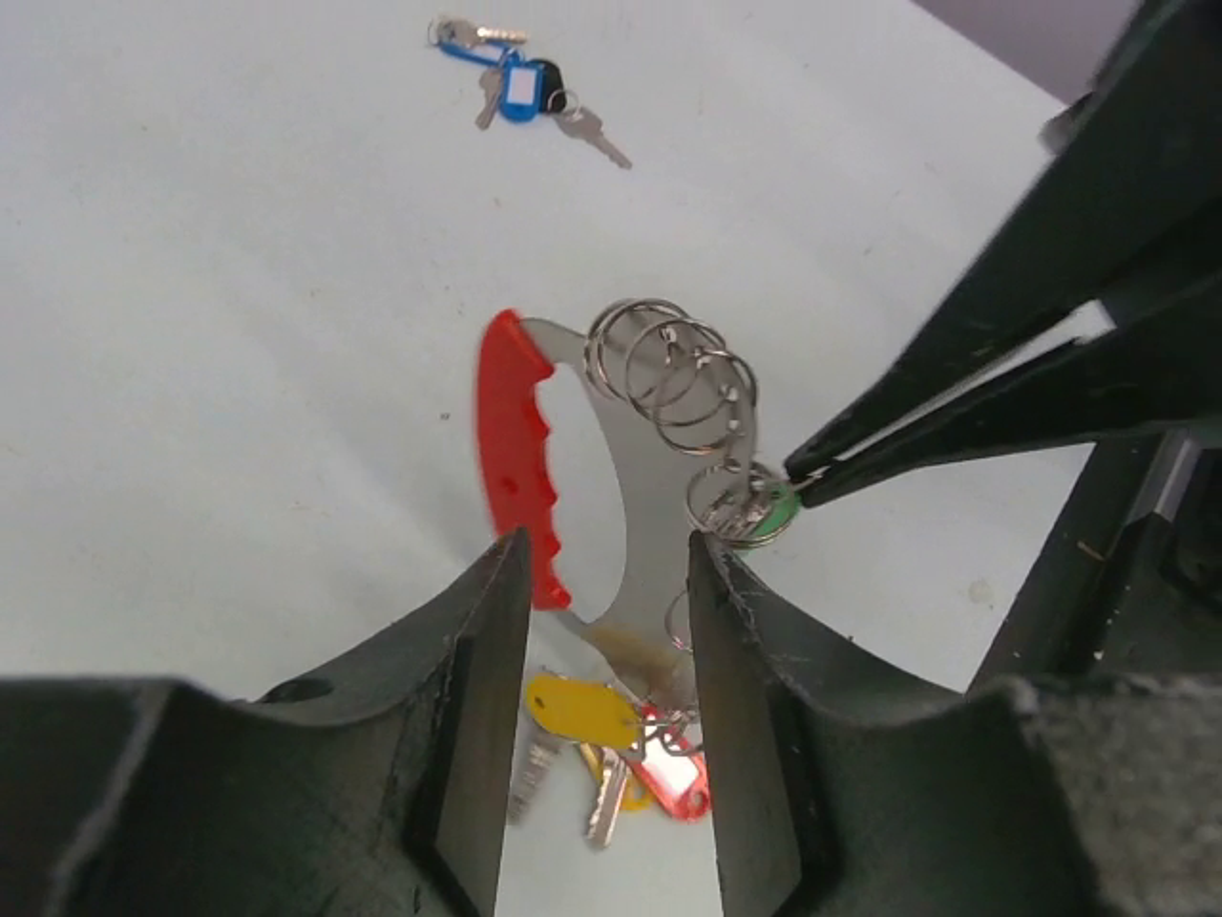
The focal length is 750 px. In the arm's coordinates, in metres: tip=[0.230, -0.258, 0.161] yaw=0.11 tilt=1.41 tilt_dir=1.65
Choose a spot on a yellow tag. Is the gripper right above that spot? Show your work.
Yellow tag: at (583, 711)
Going straight down, the gripper lands at: (531, 712)
Error right in the picture ≈ 0.018 m
Error up in the picture ≈ -0.002 m
Picture right, in the arm's axes = (cos(yaw), sin(yaw)) = (cos(0.11), sin(0.11)) = (0.994, 0.110)
Picture up, in the arm's axes = (-sin(yaw), cos(yaw)) = (-0.110, 0.994)
Move = error right × picture right + error up × picture up = 0.018 × (0.994, 0.110) + (-0.002) × (-0.110, 0.994) = (0.018, 0.000) m
New position = tip + move = (0.230, -0.258) + (0.018, 0.000) = (0.248, -0.258) m
Distance to move = √(0.018² + 0.000²) = 0.018 m
Lined up (within 0.02 m)? 0.018 < 0.02, so yes
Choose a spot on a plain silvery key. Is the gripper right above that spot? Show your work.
Plain silvery key: at (613, 784)
Going straight down, the gripper lands at: (531, 712)
Error right in the picture ≈ 0.031 m
Error up in the picture ≈ -0.025 m
Picture right, in the arm's axes = (cos(yaw), sin(yaw)) = (cos(0.11), sin(0.11)) = (0.994, 0.110)
Picture up, in the arm's axes = (-sin(yaw), cos(yaw)) = (-0.110, 0.994)
Move = error right × picture right + error up × picture up = 0.031 × (0.994, 0.110) + (-0.025) × (-0.110, 0.994) = (0.034, -0.021) m
New position = tip + move = (0.230, -0.258) + (0.034, -0.021) = (0.264, -0.279) m
Distance to move = √(0.034² + (-0.021)²) = 0.040 m
Lined up (within 0.02 m)? 0.040 ≥ 0.02, so no
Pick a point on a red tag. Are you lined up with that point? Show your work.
Red tag: at (676, 778)
Going straight down, the gripper lands at: (531, 712)
Error right in the picture ≈ 0.054 m
Error up in the picture ≈ -0.023 m
Picture right, in the arm's axes = (cos(yaw), sin(yaw)) = (cos(0.11), sin(0.11)) = (0.994, 0.110)
Picture up, in the arm's axes = (-sin(yaw), cos(yaw)) = (-0.110, 0.994)
Move = error right × picture right + error up × picture up = 0.054 × (0.994, 0.110) + (-0.023) × (-0.110, 0.994) = (0.056, -0.017) m
New position = tip + move = (0.230, -0.258) + (0.056, -0.017) = (0.286, -0.275) m
Distance to move = √(0.056² + (-0.017)²) = 0.059 m
Lined up (within 0.02 m)? 0.059 ≥ 0.02, so no
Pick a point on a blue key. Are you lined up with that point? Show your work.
Blue key: at (524, 75)
Going straight down, the gripper lands at: (531, 712)
Error right in the picture ≈ -0.027 m
Error up in the picture ≈ 0.352 m
Picture right, in the arm's axes = (cos(yaw), sin(yaw)) = (cos(0.11), sin(0.11)) = (0.994, 0.110)
Picture up, in the arm's axes = (-sin(yaw), cos(yaw)) = (-0.110, 0.994)
Move = error right × picture right + error up × picture up = -0.027 × (0.994, 0.110) + 0.352 × (-0.110, 0.994) = (-0.066, 0.347) m
New position = tip + move = (0.230, -0.258) + (-0.066, 0.347) = (0.164, 0.089) m
Distance to move = √((-0.066)² + 0.347²) = 0.353 m
Lined up (within 0.02 m)? 0.353 ≥ 0.02, so no
